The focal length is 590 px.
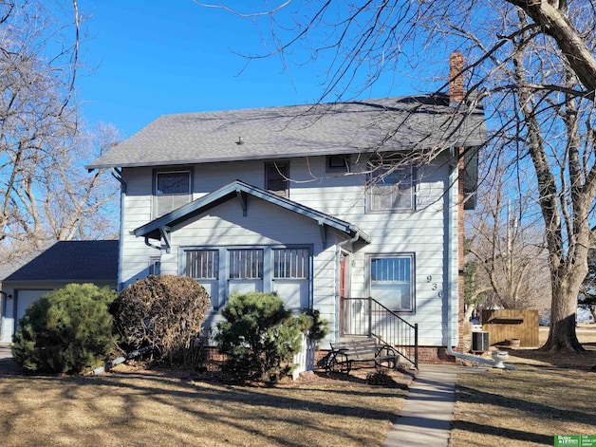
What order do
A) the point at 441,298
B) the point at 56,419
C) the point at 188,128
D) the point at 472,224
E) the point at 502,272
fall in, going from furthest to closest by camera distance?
the point at 502,272
the point at 472,224
the point at 188,128
the point at 441,298
the point at 56,419

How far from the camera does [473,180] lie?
18.6m

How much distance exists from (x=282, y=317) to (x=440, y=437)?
4.47 m

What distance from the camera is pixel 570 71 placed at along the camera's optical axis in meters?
9.35

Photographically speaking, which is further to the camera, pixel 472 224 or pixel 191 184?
pixel 472 224

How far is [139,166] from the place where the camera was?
16642 mm

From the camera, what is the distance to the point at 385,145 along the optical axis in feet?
42.4

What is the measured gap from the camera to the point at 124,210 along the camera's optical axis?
56.4 ft

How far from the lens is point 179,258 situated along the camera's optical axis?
14358mm

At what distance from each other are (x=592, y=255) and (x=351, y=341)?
1782cm

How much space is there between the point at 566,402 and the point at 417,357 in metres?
4.26

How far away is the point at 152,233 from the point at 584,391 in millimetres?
10204

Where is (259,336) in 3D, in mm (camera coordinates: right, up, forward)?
(-706, -2073, 10779)

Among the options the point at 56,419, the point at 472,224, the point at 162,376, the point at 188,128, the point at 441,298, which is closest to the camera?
the point at 56,419

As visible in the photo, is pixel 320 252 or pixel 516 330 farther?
pixel 516 330

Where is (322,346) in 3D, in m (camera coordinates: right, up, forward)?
(0.55, -2.81, 13.40)

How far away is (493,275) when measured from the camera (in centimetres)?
3219

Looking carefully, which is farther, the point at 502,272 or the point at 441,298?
the point at 502,272

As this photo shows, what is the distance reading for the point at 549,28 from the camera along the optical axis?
657 centimetres

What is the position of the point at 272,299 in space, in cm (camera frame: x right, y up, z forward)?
(-49, -147, 1136)

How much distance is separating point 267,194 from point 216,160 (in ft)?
10.3

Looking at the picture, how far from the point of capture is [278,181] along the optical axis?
16342mm

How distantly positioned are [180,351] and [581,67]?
9387mm
